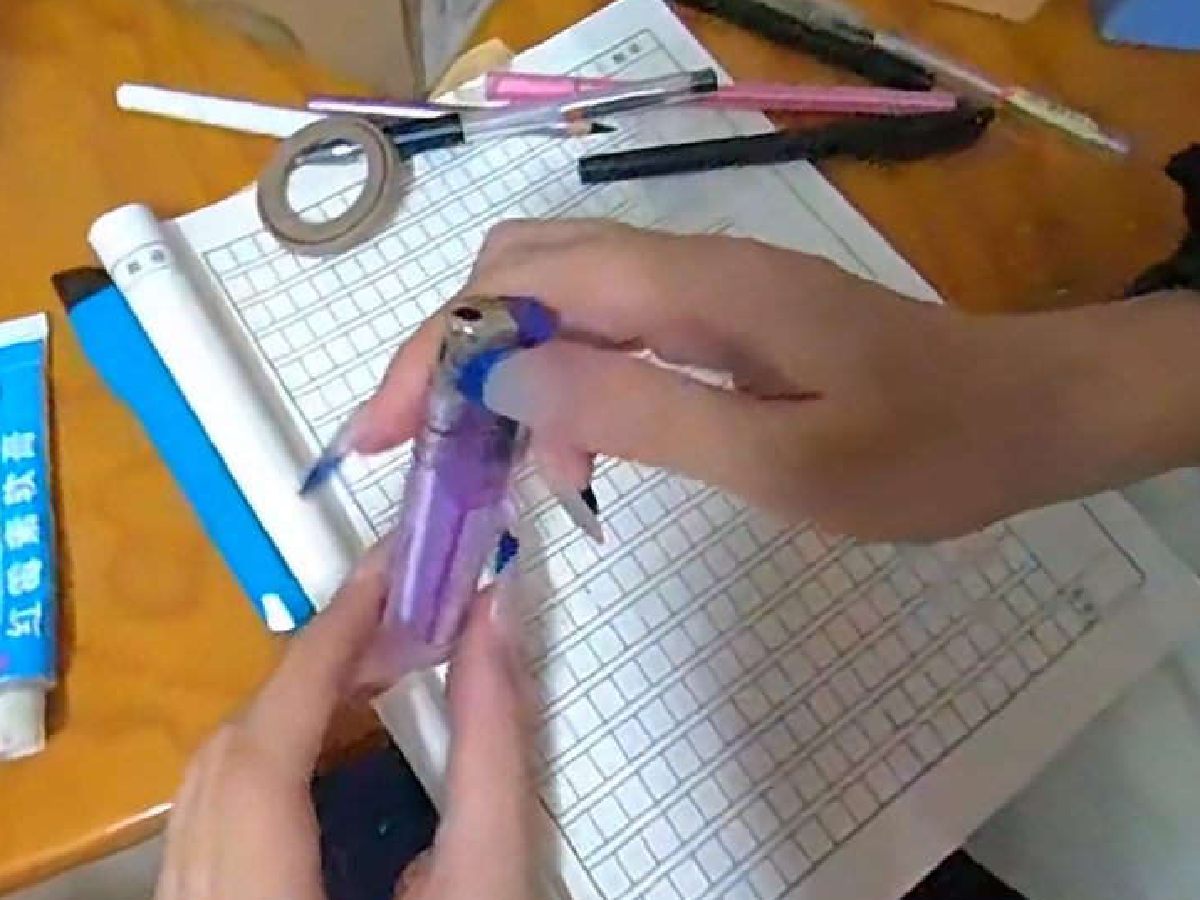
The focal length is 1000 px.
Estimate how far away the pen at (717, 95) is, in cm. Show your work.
Opposite edges: (481, 86), (957, 104)
Real size across the view ≈ 15.8 cm
Apparent size = √((957 - 481)² + (104 - 86)²) = 476 px
Depth = focal length · real size / apparent size = 1000 · 15.8 / 476 = 33.2 cm
